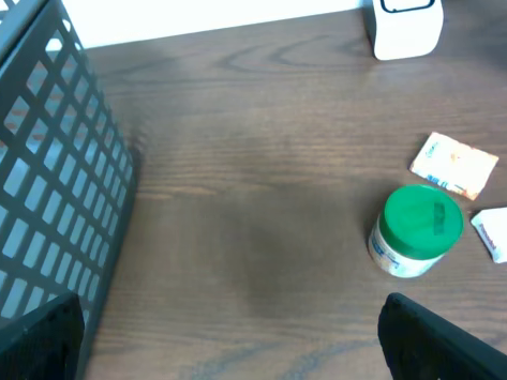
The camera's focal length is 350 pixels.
From the hand's current position, the green-lidded jar is to the right.
Measured from the camera, the green-lidded jar is 30.3 cm away.
